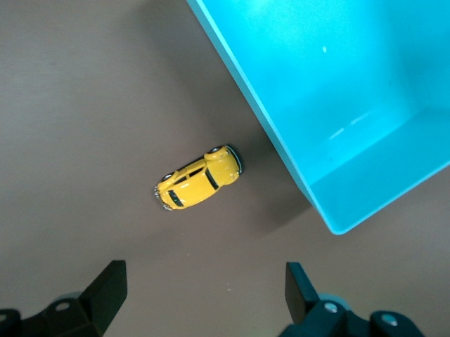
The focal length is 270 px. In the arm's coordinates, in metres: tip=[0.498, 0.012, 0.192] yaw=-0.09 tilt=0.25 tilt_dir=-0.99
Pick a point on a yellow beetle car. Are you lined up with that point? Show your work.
Yellow beetle car: pixel (185, 187)
Spot straight below the gripper: (193, 175)
Error right in the picture ≈ -0.011 m
Error up in the picture ≈ -0.014 m
Picture right, in the arm's axes = (cos(yaw), sin(yaw)) = (cos(-0.09), sin(-0.09)) = (0.996, -0.090)
Picture up, in the arm's axes = (-sin(yaw), cos(yaw)) = (0.090, 0.996)
Move = error right · picture right + error up · picture up = -0.011 · (0.996, -0.090) + (-0.014) · (0.090, 0.996) = (-0.012, -0.013) m
Target = tip + move = (0.498, 0.012) + (-0.012, -0.013) = (0.486, -0.001) m
Distance to move = √((-0.012)² + (-0.013)²) = 0.018 m
Lined up (within 0.02 m)? 0.018 < 0.02, so yes
